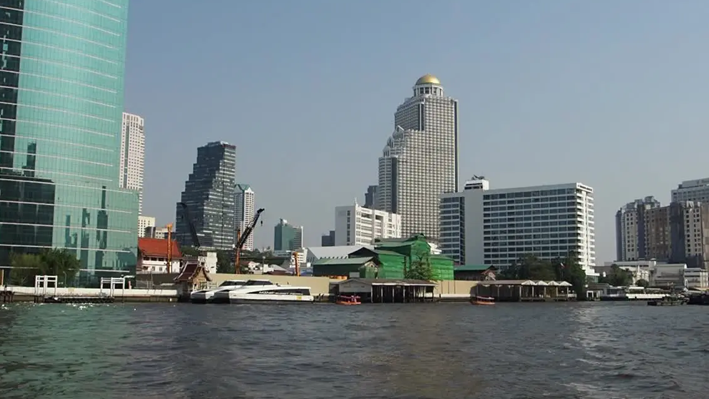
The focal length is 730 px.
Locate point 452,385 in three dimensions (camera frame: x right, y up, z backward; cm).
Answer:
(437, -834, -3277)

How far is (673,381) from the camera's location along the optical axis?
36.1 metres

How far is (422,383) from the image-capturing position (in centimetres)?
3331

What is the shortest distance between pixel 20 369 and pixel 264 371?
11.5 meters

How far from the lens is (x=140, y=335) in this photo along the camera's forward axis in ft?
184

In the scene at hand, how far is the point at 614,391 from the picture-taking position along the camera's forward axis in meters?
32.4

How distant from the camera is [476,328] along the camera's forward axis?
75247mm

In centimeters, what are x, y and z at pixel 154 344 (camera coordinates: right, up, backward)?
(-1343, -974, -4928)

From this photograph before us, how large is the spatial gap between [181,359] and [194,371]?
5406mm

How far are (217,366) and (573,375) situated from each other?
731 inches

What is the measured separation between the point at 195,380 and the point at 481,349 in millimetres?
23398

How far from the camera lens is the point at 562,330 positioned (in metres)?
74.2

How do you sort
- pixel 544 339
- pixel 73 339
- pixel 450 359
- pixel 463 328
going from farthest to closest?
pixel 463 328, pixel 544 339, pixel 73 339, pixel 450 359

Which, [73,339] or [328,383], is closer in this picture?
[328,383]

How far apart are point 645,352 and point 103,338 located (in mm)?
38470

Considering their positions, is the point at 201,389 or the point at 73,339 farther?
the point at 73,339

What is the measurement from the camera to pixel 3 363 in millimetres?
36464

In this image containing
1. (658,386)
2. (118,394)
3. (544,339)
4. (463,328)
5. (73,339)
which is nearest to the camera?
(118,394)

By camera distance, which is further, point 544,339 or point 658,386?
point 544,339

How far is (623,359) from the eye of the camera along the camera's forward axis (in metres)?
46.2

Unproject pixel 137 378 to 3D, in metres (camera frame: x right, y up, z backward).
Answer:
(-9.83, -8.11, -33.21)

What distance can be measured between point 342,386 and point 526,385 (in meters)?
8.57

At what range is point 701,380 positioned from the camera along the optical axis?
36688 mm
